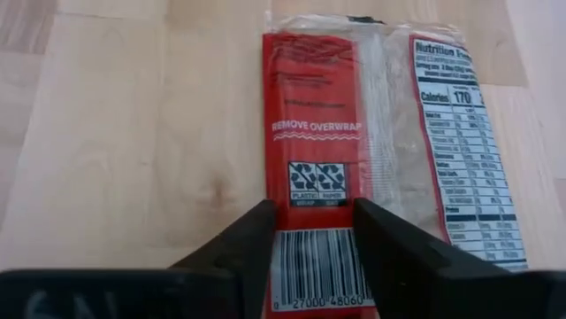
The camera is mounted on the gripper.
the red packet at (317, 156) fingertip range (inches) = 0.8
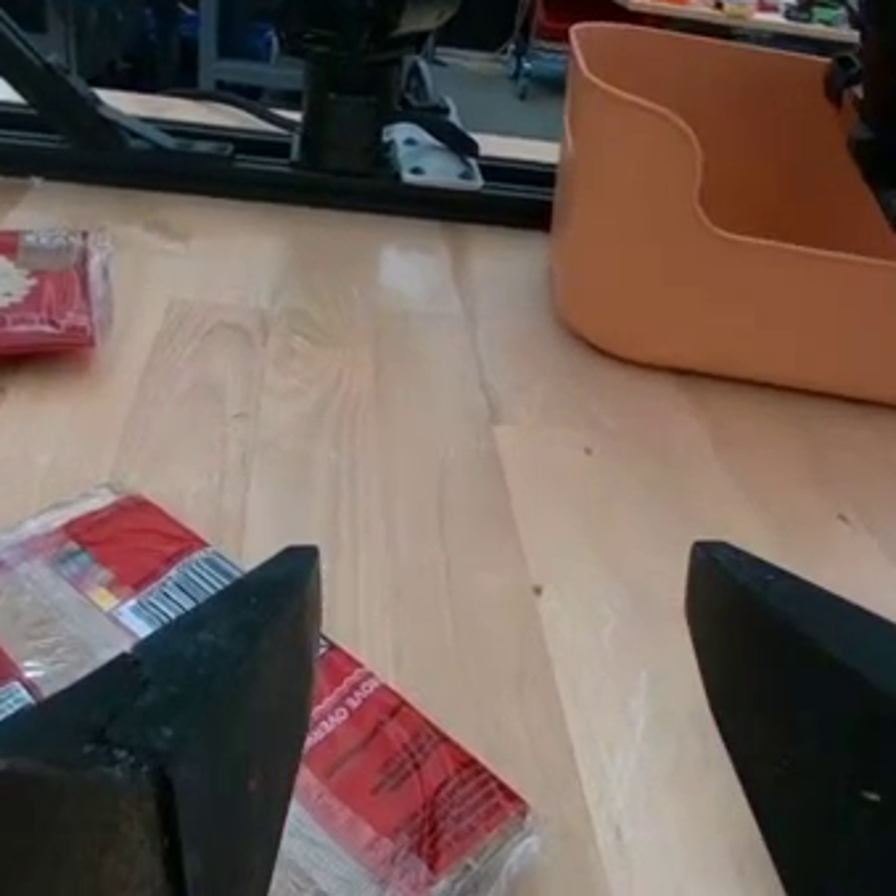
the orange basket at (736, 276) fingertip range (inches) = 11.5
